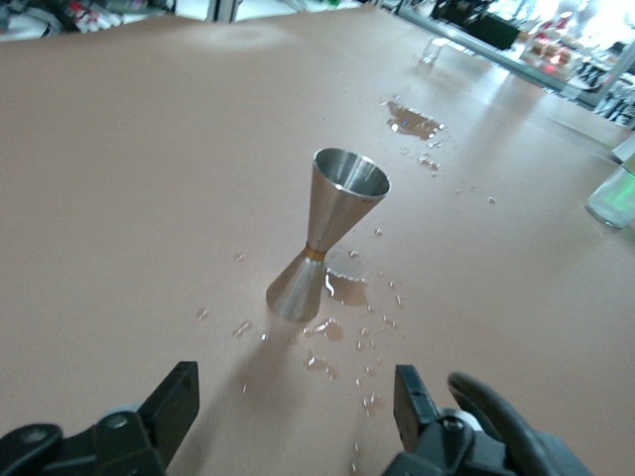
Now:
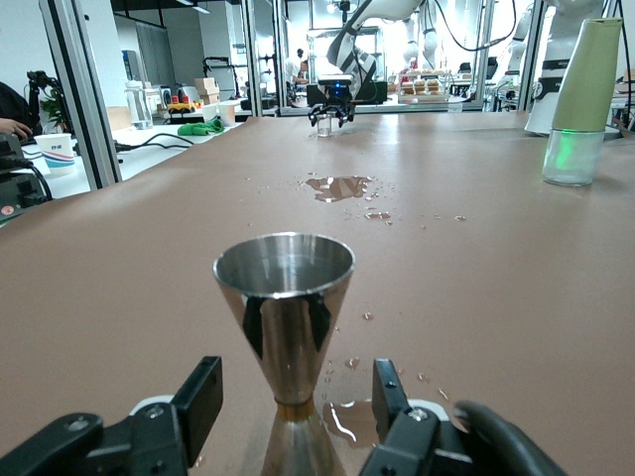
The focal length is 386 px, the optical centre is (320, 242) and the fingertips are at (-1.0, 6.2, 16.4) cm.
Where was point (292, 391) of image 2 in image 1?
[319, 242]
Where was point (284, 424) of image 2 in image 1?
[303, 258]
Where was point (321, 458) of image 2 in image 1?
[313, 287]
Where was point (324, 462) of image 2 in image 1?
[314, 291]
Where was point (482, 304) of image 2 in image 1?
[461, 266]
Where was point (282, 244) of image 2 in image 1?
[355, 161]
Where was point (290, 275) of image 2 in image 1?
[350, 180]
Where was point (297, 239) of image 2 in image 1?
[365, 163]
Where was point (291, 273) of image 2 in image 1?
[351, 179]
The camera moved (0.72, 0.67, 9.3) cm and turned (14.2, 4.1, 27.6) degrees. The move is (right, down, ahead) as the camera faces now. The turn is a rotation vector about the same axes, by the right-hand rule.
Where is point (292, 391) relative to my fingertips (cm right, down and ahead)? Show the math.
Same point in image 1: (319, 242)
Lens distortion: small
With the camera's turn undone = (319, 242) rotated by (-14.2, -4.1, -27.6) degrees = (315, 343)
Shift in y = 343 − 391 = -48 px
Pixels from centre = 343 − 242 = 101 px
Depth = (focal length × move down − pixels from centre × move ahead) ÷ shift = (386 × 0.67 − 101 × 9.3) ÷ (-48) = (258.62 − 939.3) ÷ (-48) = -680.68 ÷ (-48) = 14.2 cm
Right of the camera = (x − centre x) × depth ÷ focal length = (292 − 320) × 14.2 ÷ 386 = -1.0 cm
Down from the camera = (y − centre y) × depth ÷ focal length = (391 − 242) × 14.2 ÷ 386 = 5.5 cm
From the fingertips = (right, down, depth) − fingertips = (-1.0, 5.5, 14.2) − (-1.0, 6.2, 16.4) = (0.0, -0.7, -2.2) cm
If I closed now, would that point be between the fingertips? yes
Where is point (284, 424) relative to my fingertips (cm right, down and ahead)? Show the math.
Same point in image 1: (303, 258)
Lens distortion: small
With the camera's turn undone = (303, 258) rotated by (-14.2, -4.1, -27.6) degrees = (308, 367)
Shift in y = 367 − 424 = -57 px
Pixels from centre = 367 − 242 = 125 px
Depth = (focal length × move down − pixels from centre × move ahead) ÷ shift = (386 × 0.67 − 125 × 9.3) ÷ (-57) = (258.62 − 1162.5) ÷ (-57) = -903.88 ÷ (-57) = 15.9 cm
Right of the camera = (x − centre x) × depth ÷ focal length = (284 − 320) × 15.9 ÷ 386 = -1.5 cm
Down from the camera = (y − centre y) × depth ÷ focal length = (424 − 242) × 15.9 ÷ 386 = 7.5 cm
From the fingertips = (right, down, depth) − fingertips = (-1.5, 7.5, 15.9) − (-1.0, 6.2, 16.4) = (-0.5, 1.3, -0.5) cm
If I closed now, would that point be between the fingertips? maybe
